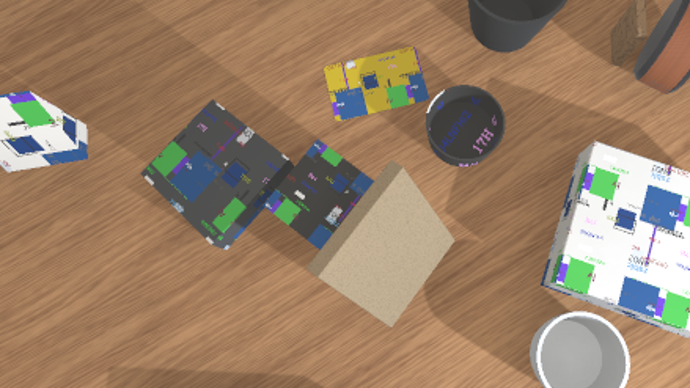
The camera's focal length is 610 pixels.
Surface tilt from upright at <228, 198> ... 68 degrees
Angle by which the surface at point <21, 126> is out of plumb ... 20 degrees
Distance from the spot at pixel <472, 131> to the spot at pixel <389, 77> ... 3.5 inches
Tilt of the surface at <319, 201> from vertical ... 90 degrees
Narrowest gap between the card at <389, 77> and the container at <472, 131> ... 0.5 inches
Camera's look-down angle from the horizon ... 78 degrees
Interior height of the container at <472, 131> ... 1.2 inches
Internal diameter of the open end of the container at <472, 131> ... 2.5 inches
